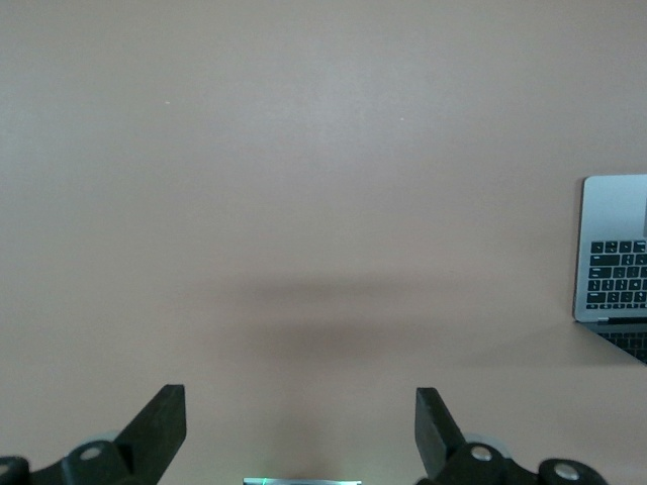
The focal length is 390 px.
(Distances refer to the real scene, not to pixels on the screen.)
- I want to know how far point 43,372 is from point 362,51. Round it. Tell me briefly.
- roughly 0.70 meters
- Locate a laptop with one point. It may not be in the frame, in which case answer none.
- 616,258
